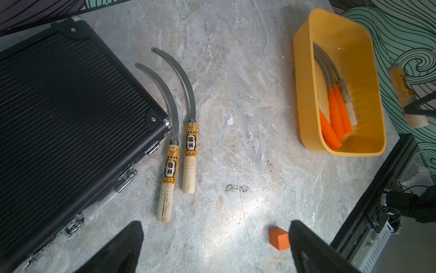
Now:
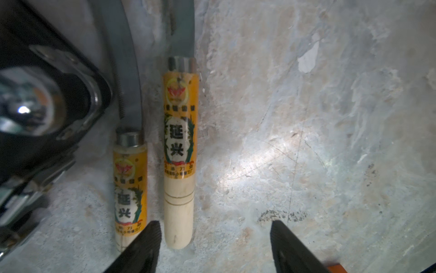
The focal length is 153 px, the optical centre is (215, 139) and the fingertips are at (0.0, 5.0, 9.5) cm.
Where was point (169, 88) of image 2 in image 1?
[188, 127]
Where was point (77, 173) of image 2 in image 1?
[147, 161]
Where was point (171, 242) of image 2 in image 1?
[186, 188]
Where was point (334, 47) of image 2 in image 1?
[237, 118]
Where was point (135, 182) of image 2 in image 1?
[175, 158]
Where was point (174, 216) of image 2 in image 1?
[188, 174]
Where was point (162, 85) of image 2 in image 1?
[184, 128]
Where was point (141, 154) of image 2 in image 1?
[178, 148]
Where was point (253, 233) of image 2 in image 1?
[224, 199]
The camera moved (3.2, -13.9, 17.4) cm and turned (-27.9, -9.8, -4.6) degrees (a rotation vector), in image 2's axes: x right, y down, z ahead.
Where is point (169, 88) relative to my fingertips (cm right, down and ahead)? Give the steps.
Match in image 1: (188, 127)
Lens distortion: small
Without the rotation = (188, 127) rotated by (27.9, 9.8, 4.6) degrees = (217, 41)
Shift in x = 217 - 169 = 48 px
Pixels from centre = 217 - 215 = 2 px
Depth = (focal length · move right - pixels from centre · move ahead) / shift = (153 · 3.2 - 2 · 17.4) / 48 = (489.6 - 34.8) / 48 = 454.8 / 48 = 9.5 cm
Right of the camera ≈ -2.9 cm
Down from the camera ≈ -2.9 cm
Offset = (right, down, depth) - fingertips = (-2.9, -2.9, 9.5) - (0.0, 5.0, 9.5) = (-2.9, -7.9, 0.0) cm
Would the fingertips close on that exact spot? no
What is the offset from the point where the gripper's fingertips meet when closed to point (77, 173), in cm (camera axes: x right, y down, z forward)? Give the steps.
Match in image 1: (147, 161)
Lens distortion: small
Without the rotation = (147, 161) rotated by (27.9, 9.8, 4.6) degrees = (175, 80)
Shift in x = 175 - 77 = 98 px
Pixels from centre = 175 - 215 = -40 px
Depth = (focal length · move right - pixels from centre · move ahead) / shift = (153 · 3.2 - (-40) · 17.4) / 98 = (489.6 - (-696)) / 98 = 1185.6 / 98 = 12.1 cm
Right of the camera ≈ -10.9 cm
Down from the camera ≈ 2.5 cm
Offset = (right, down, depth) - fingertips = (-10.9, 2.5, 12.1) - (0.0, 5.0, 9.5) = (-10.9, -2.5, 2.6) cm
Would the fingertips close on that exact spot? no
